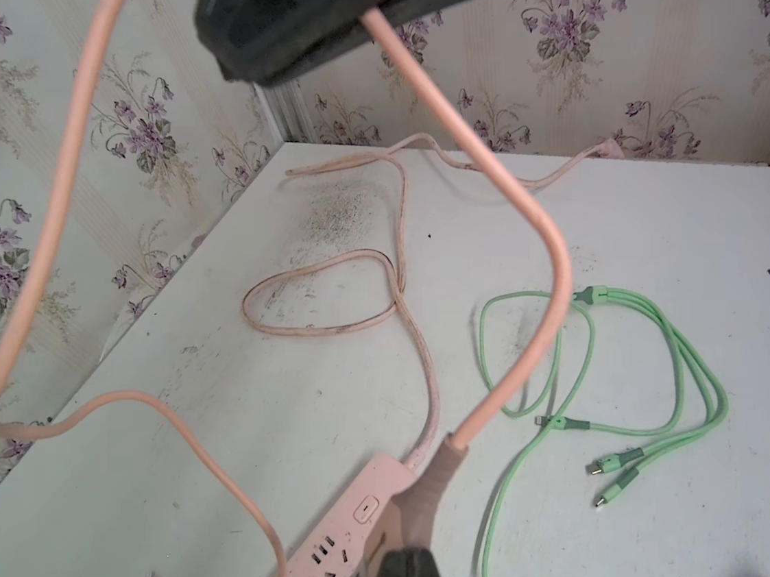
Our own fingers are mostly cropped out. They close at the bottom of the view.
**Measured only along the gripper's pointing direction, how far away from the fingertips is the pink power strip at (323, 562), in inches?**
5.6 in

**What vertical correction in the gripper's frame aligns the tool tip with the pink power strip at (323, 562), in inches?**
Down by 7.6 in

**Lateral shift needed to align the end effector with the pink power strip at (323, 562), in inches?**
Left by 2.3 in

